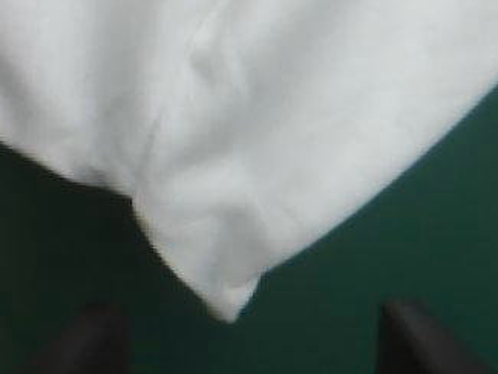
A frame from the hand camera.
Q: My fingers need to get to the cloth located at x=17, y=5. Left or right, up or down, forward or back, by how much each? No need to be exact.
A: Left by 5 centimeters; up by 5 centimeters; forward by 5 centimeters
